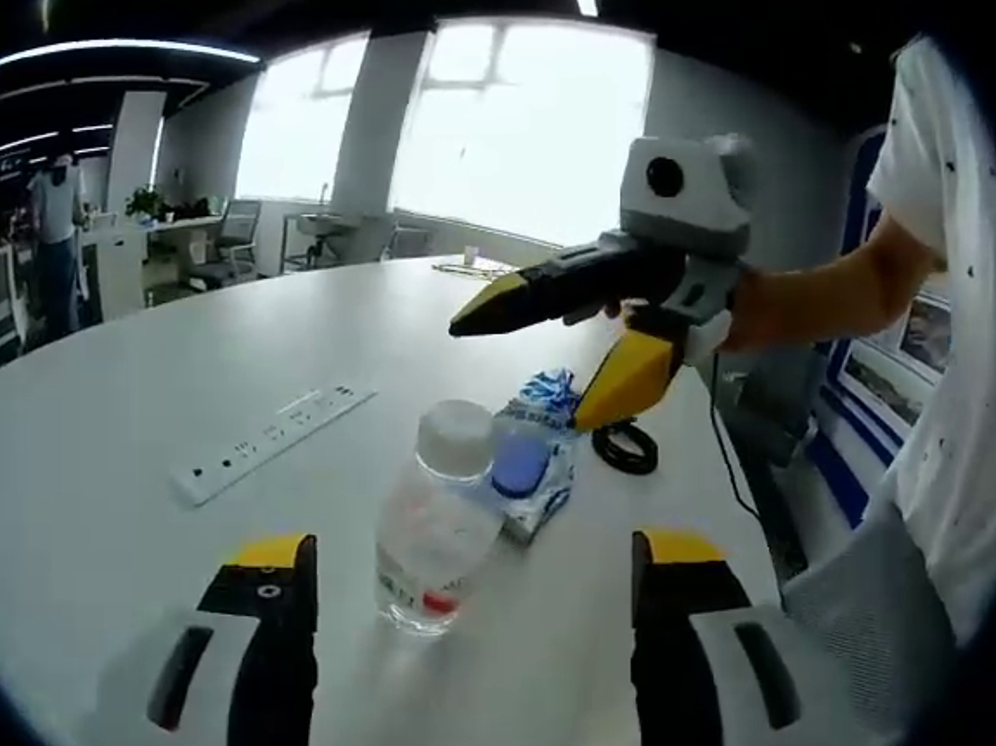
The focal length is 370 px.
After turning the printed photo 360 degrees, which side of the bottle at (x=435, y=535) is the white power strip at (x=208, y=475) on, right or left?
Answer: left
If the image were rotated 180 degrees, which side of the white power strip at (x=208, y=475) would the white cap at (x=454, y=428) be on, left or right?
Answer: left
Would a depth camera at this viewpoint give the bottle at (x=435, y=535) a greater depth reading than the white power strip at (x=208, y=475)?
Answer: no
